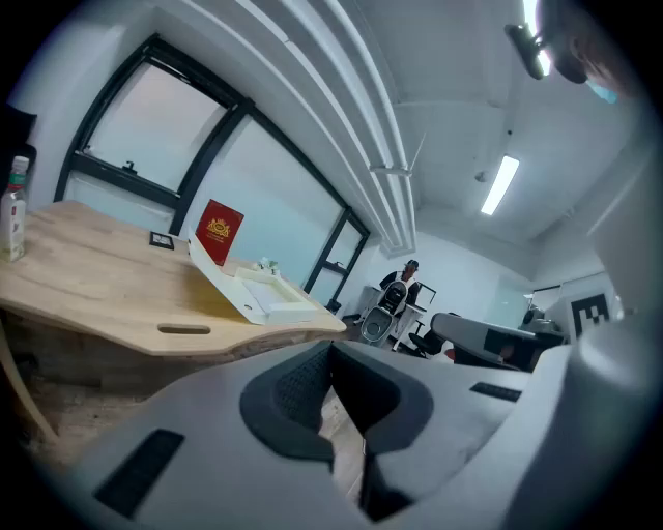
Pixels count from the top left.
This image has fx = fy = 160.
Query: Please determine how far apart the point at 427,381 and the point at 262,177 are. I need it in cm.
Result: Best guess: 152.4cm.
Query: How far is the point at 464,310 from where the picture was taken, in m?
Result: Maybe 2.486m.
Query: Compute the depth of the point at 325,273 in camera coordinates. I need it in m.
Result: Its depth is about 2.444m.
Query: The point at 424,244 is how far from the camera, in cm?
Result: That's 319.4cm.
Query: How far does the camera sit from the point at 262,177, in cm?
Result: I'd estimate 118.8cm.
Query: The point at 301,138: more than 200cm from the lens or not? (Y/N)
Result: N.
